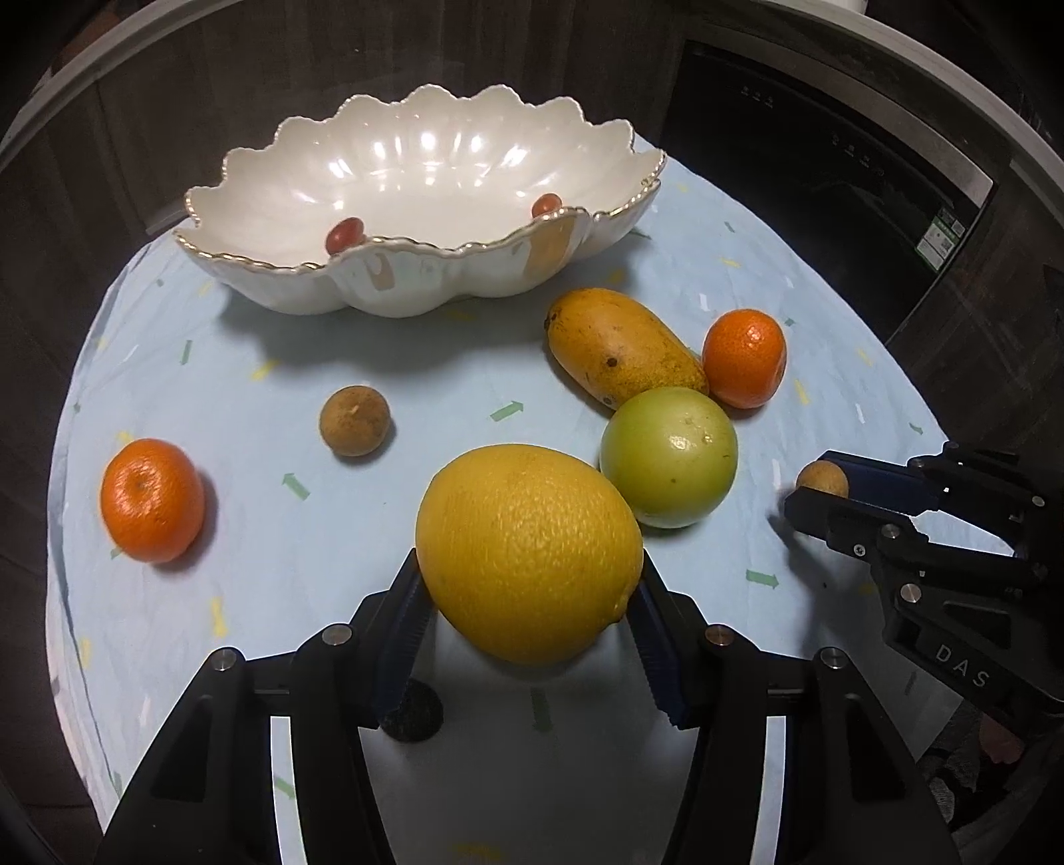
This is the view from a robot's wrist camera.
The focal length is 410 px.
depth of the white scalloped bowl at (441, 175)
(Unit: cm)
25.7 cm

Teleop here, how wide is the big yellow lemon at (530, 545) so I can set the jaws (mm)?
50 mm

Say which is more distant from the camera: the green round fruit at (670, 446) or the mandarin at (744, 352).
The mandarin

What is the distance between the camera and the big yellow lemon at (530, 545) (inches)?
3.2 in

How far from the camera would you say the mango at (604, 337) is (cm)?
14.8 cm

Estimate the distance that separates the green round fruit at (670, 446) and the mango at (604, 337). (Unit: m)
0.055 m

